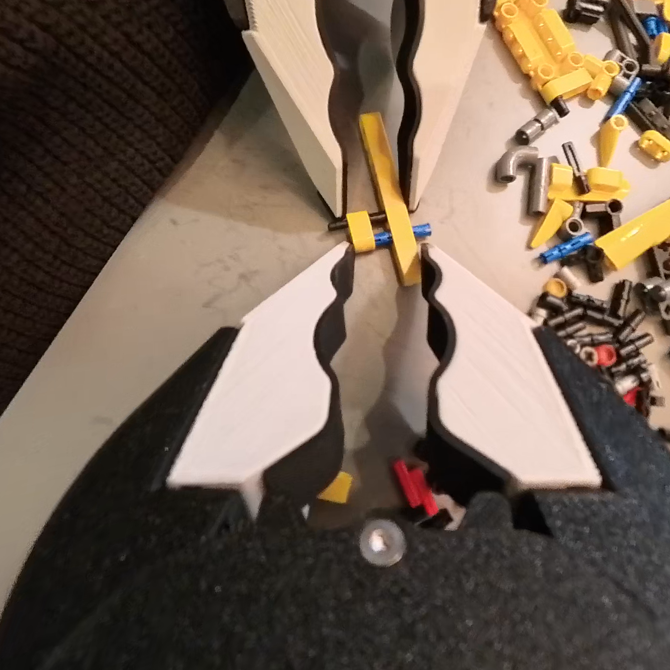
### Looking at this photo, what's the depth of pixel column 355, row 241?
about 14.7cm

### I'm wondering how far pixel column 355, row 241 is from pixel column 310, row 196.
about 2.7cm

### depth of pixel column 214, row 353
about 9.3cm

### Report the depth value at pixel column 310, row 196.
about 15.6cm

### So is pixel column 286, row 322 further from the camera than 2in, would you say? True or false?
true

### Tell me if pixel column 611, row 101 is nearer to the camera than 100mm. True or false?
false

